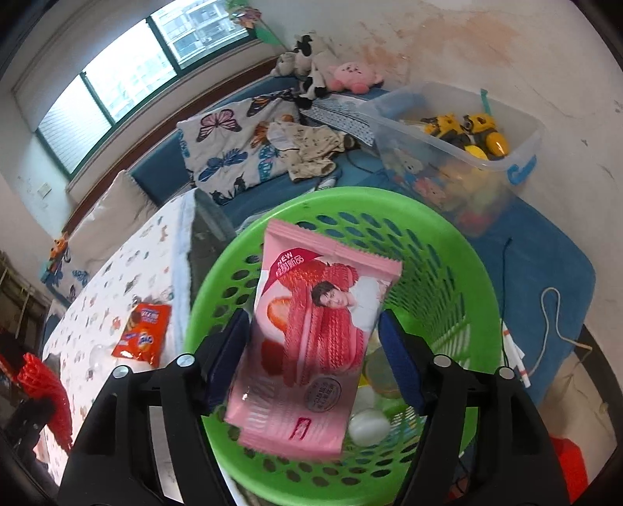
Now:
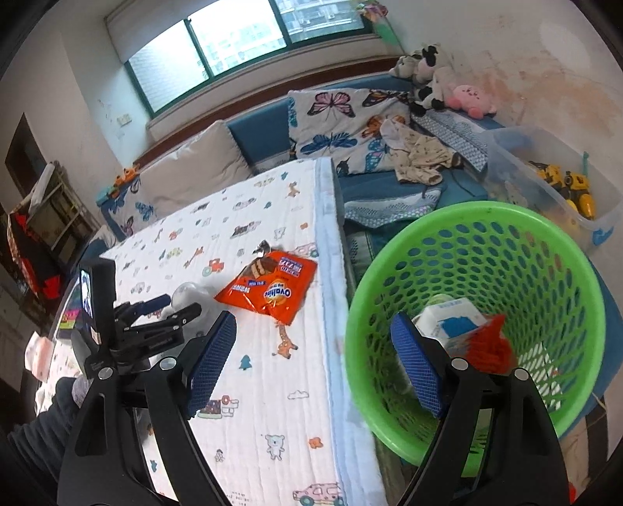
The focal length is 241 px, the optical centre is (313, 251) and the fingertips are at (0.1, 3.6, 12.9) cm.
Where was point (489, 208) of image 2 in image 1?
[304, 203]
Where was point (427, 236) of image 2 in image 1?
[249, 254]
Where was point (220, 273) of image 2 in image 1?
[119, 330]
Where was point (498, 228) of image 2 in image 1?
[329, 220]
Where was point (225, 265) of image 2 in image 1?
[121, 322]
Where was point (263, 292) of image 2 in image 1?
[136, 342]
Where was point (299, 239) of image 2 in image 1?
[163, 284]
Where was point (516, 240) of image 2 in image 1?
[357, 226]
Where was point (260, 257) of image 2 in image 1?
[132, 312]
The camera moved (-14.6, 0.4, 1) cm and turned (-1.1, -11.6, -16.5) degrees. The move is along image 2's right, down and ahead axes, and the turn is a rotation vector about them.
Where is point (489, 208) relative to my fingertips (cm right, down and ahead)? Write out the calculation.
Same point in image 1: (304, 203)
Lens distortion: too large to triangulate
Estimated depth ≈ 21.4 cm
Right of the camera ≈ 19.8 cm
Down from the camera ≈ -4.8 cm
Offset = (right, down, depth) - fingertips = (19.8, -4.8, 21.4) - (0.1, 3.6, 12.9) = (19.7, -8.4, 8.5) cm
Is that point where the fingertips would close? no
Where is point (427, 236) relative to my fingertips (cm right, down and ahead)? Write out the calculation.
Same point in image 1: (249, 254)
Lens distortion: too large to triangulate
Estimated depth ≈ 25.2 cm
Right of the camera ≈ 13.0 cm
Down from the camera ≈ -1.7 cm
Offset = (right, down, depth) - fingertips = (13.0, -1.7, 25.2) - (0.1, 3.6, 12.9) = (12.9, -5.3, 12.3) cm
Is that point where the fingertips would close? no
